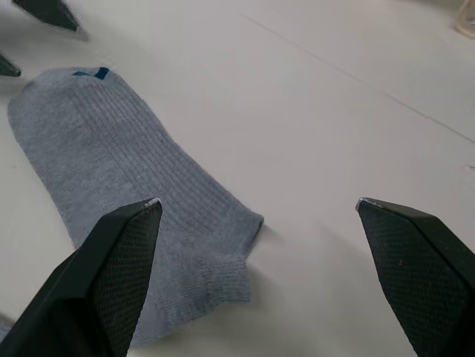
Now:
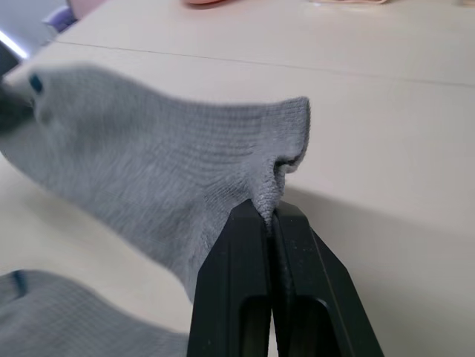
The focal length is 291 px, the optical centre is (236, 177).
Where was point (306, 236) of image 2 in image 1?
on the gripper
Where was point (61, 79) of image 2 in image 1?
moved
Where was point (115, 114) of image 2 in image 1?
moved
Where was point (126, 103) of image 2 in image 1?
moved
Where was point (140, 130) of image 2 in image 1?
moved
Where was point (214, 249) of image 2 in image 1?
on the gripper
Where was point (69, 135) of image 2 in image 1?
moved
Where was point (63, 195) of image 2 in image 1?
moved
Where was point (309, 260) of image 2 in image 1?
on the gripper
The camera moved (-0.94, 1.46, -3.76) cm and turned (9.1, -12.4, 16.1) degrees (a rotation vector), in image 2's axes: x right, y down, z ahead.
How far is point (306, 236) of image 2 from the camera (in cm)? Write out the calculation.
Match in image 1: it moves with the camera, so can't triangulate
Estimated depth ~ 6.9 cm
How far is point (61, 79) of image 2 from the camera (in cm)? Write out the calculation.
Match in image 1: it moved, so can't triangulate
Estimated depth ~ 15.4 cm
